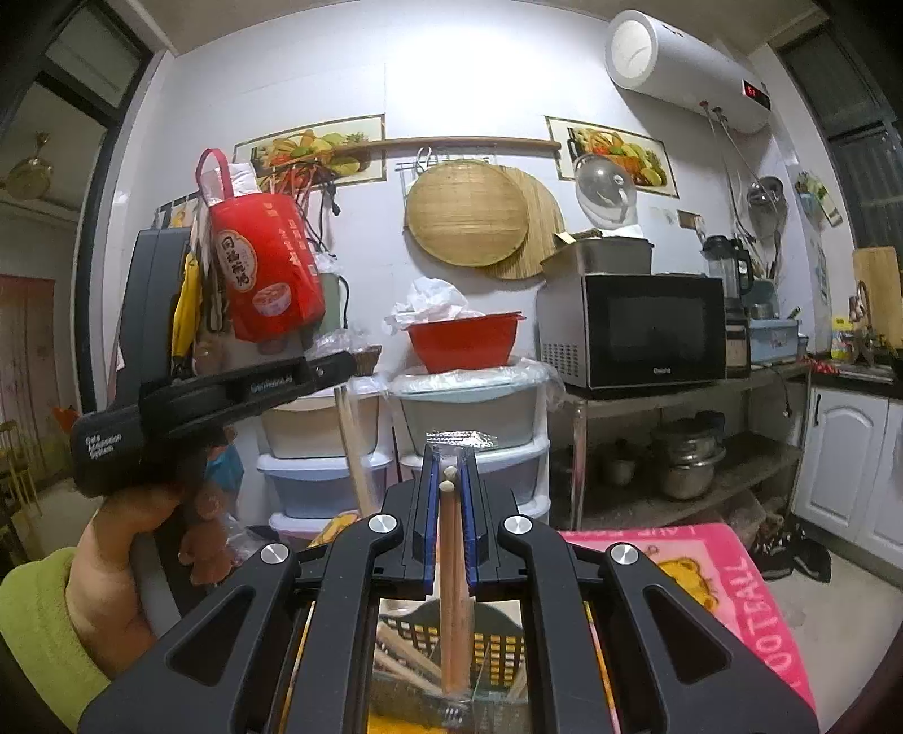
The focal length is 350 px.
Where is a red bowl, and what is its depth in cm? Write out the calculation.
Position in the image: (478, 343)
Edge pixels: (414, 350), (515, 337)
Size in the image = √((515 - 414)² + (350 - 337)²) = 102 px
True size ≈ 23.9 cm
Depth = focal length × true size / size in the image = 350 × 23.9 / 102 = 82.0 cm
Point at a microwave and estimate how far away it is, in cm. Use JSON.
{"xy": [609, 332], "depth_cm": 71.2}
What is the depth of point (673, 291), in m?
0.673
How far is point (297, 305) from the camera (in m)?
0.828
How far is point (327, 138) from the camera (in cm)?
96.0
